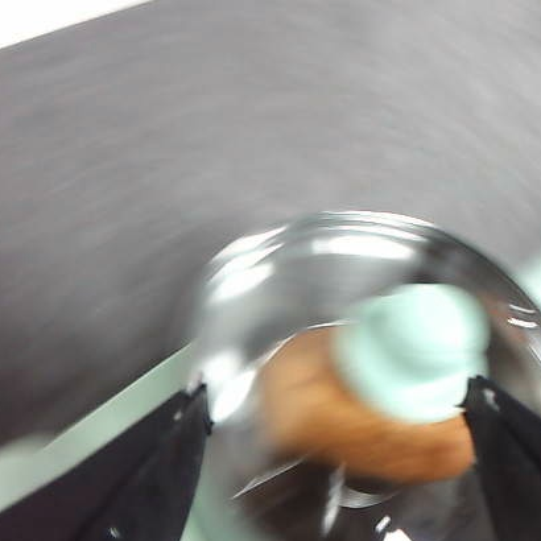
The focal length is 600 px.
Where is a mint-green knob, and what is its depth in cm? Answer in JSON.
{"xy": [412, 345], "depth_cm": 18.9}
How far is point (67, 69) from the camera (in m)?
0.470
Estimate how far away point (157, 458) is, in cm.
9.4
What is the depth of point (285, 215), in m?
0.442
